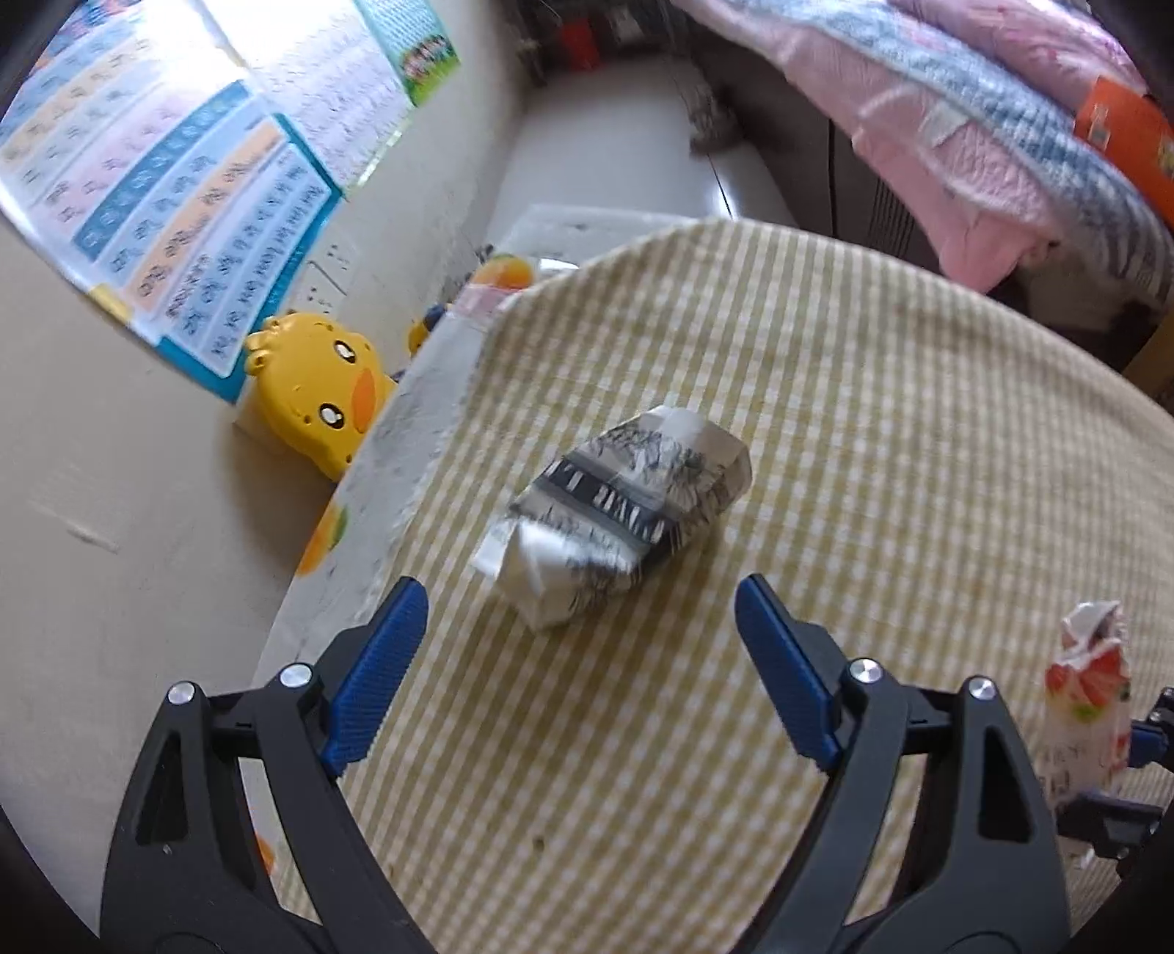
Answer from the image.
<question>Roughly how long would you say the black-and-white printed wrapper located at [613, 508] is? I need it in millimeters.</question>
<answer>78 millimeters</answer>
